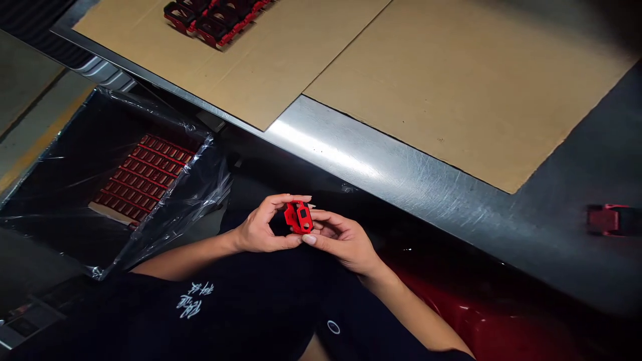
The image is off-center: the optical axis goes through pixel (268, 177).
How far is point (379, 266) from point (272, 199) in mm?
178

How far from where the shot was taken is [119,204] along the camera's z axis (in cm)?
60.8

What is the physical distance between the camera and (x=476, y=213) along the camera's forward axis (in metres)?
0.266

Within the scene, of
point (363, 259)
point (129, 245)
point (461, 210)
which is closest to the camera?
point (363, 259)

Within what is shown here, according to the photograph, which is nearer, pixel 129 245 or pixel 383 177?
pixel 383 177

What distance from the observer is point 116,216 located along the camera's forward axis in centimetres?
60.3

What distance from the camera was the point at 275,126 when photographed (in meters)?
0.277

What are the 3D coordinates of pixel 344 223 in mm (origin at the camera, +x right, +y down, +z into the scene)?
(106, 86, 222)

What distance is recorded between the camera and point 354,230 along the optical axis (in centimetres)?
21.8

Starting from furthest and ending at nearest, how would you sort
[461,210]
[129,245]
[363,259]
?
[129,245]
[461,210]
[363,259]

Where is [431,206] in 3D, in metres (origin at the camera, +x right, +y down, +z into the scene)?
(0.276, 0.066, 0.269)

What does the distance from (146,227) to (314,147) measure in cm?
46.6

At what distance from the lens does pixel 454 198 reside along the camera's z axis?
26.8cm

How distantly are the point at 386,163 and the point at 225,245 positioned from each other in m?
0.319

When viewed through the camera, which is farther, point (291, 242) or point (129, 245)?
point (129, 245)

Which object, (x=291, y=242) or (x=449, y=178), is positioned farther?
(x=449, y=178)

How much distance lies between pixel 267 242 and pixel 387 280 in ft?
0.553

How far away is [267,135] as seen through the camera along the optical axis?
27.7cm

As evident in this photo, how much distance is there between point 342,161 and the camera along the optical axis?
272 millimetres

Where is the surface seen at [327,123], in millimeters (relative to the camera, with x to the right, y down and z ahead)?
(101, -123, 273)

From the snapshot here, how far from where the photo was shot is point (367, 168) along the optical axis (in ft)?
0.885

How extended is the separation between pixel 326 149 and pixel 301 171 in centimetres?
55.8

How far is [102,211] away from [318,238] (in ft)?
2.656
